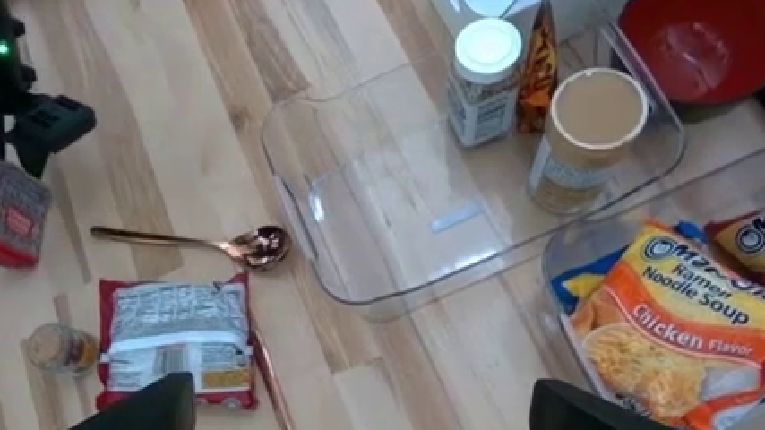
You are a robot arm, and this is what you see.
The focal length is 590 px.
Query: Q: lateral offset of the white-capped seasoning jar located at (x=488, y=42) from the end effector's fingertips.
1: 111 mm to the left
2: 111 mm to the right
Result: 2
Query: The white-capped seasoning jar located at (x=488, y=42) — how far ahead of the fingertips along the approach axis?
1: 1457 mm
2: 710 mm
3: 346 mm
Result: 3
